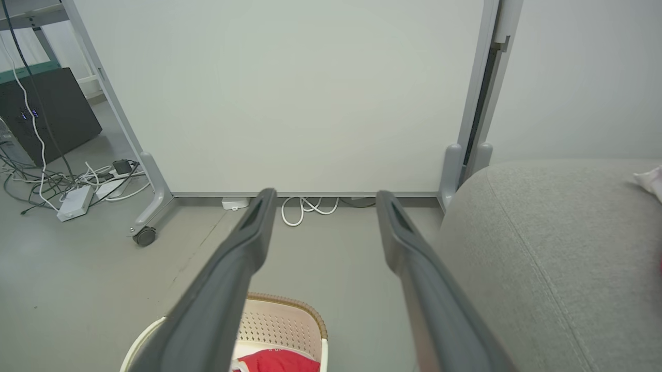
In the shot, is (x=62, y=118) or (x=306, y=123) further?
(x=62, y=118)

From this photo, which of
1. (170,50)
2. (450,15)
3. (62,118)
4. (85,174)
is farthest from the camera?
(62,118)

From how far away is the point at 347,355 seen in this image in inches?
19.72

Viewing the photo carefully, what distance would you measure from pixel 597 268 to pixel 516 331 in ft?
0.315

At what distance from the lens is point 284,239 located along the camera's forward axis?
777 mm

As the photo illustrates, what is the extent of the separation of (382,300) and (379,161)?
374mm

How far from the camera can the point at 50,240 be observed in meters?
0.856

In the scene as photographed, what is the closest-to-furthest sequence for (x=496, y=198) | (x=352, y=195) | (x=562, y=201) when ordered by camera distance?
(x=562, y=201), (x=496, y=198), (x=352, y=195)

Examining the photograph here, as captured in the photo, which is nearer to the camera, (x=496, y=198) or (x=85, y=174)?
(x=496, y=198)

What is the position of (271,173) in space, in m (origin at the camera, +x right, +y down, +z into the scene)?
(-0.184, -0.034, 0.811)

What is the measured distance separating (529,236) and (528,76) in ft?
1.587

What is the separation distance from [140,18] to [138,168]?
2.806 feet

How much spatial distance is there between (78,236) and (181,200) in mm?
360

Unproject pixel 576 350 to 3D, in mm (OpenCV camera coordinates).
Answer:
(199, 133, 187)

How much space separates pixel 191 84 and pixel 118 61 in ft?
0.680

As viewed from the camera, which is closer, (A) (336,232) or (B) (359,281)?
(B) (359,281)

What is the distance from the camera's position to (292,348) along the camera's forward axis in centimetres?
49.2

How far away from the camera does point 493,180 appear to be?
1.262 ft

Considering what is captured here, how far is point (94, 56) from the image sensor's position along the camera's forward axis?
65.1 centimetres

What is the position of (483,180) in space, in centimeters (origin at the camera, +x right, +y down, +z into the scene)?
(24.9, -0.7, 40.1)

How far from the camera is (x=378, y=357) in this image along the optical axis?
0.494m

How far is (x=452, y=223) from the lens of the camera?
43.7 centimetres

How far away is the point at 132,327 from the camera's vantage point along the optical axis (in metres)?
0.576
